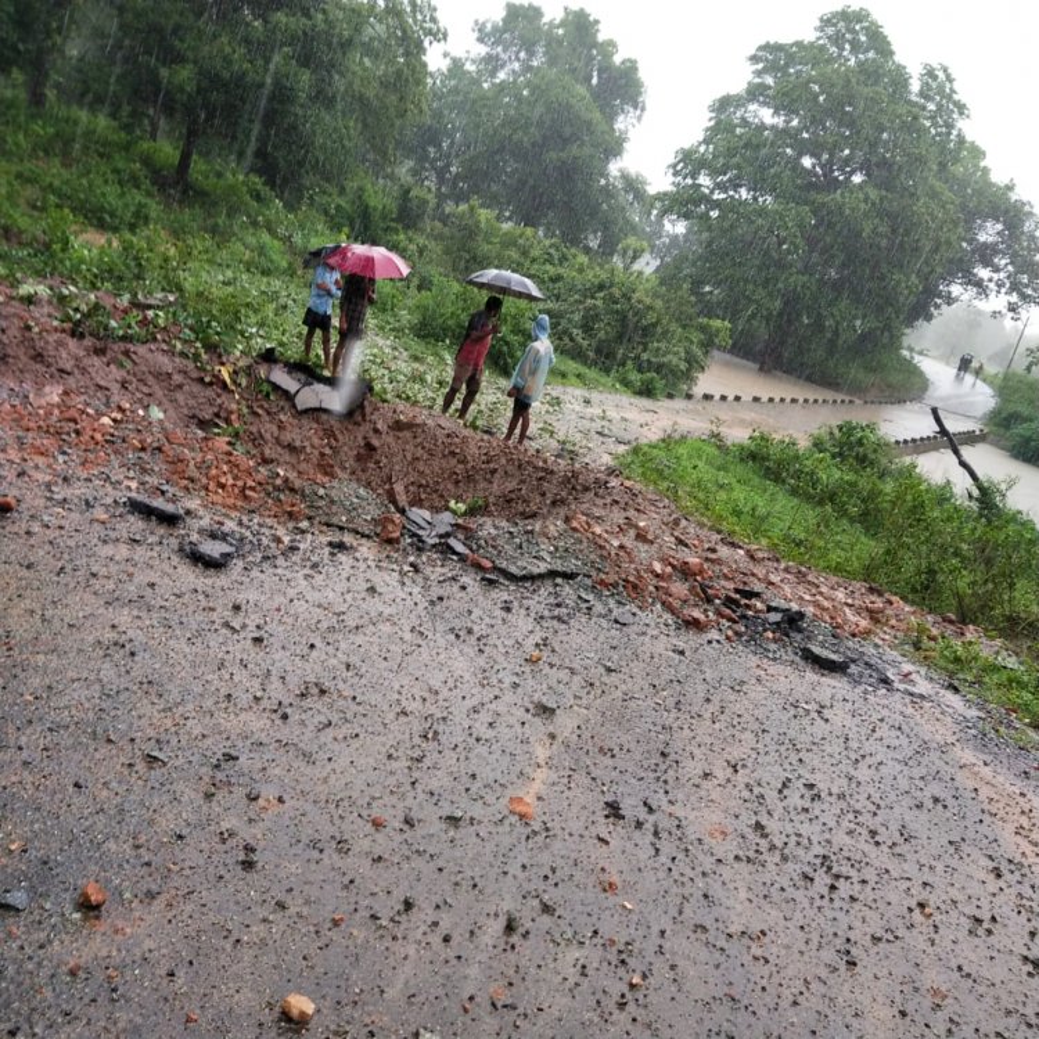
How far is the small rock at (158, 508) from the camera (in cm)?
458.6
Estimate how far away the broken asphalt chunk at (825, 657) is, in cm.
542.2
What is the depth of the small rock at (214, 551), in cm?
438.3
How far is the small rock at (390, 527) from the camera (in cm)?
541.4
